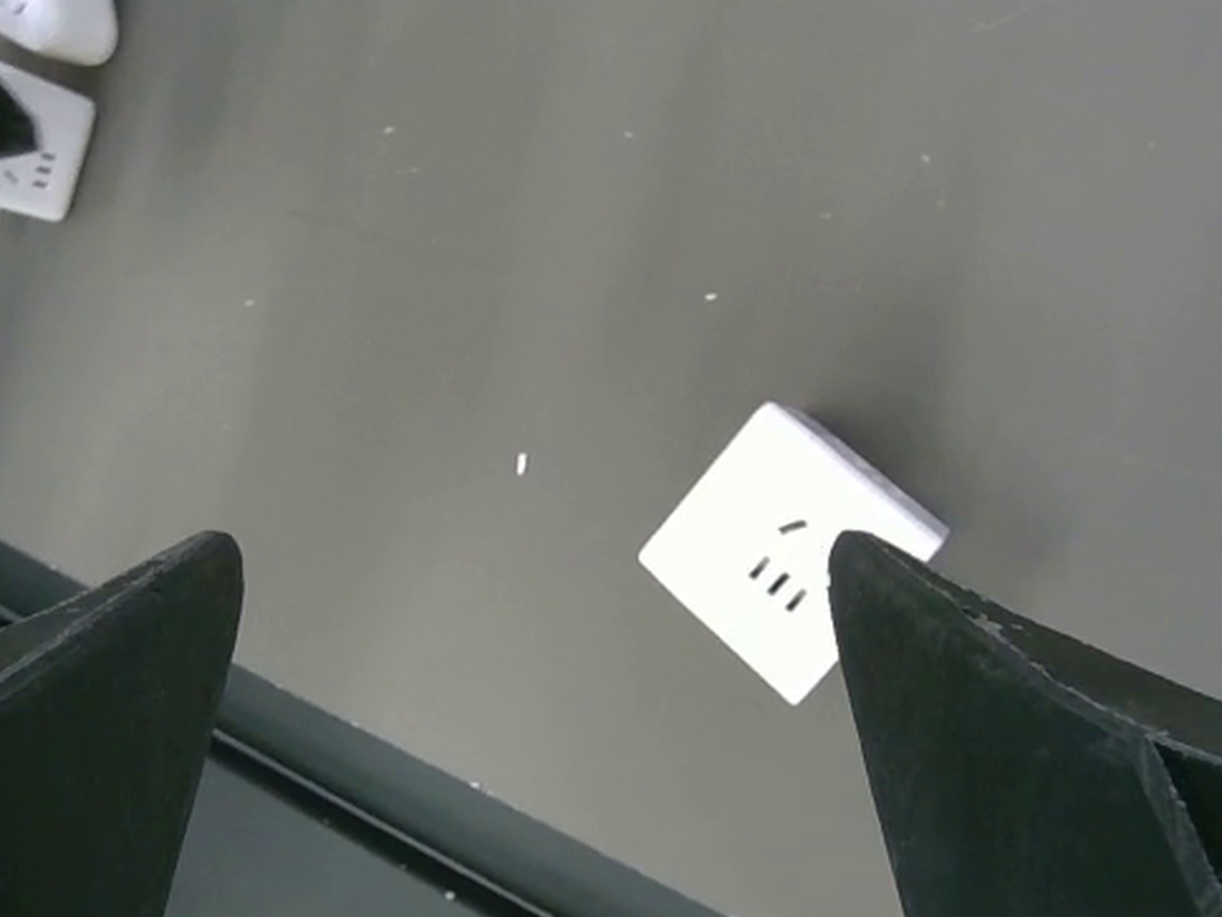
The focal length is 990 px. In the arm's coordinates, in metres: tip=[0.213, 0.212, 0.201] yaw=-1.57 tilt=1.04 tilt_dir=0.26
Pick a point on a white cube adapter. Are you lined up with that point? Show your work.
White cube adapter: pixel (746, 546)
Where the gripper would land, going straight down: (730, 541)
Error right in the picture ≈ 0.004 m
Error up in the picture ≈ -0.001 m
Picture right, in the arm's axes = (cos(yaw), sin(yaw)) = (cos(-1.57), sin(-1.57)) = (0.001, -1.000)
Picture up, in the arm's axes = (-sin(yaw), cos(yaw)) = (1.000, 0.001)
Move = error right × picture right + error up × picture up = 0.004 × (0.001, -1.000) + (-0.001) × (1.000, 0.001) = (-0.001, -0.004) m
New position = tip + move = (0.213, 0.212) + (-0.001, -0.004) = (0.212, 0.208) m
Length of the move = √((-0.001)² + (-0.004)²) = 0.004 m
Lined up (within 0.02 m)? 0.004 < 0.02, so yes
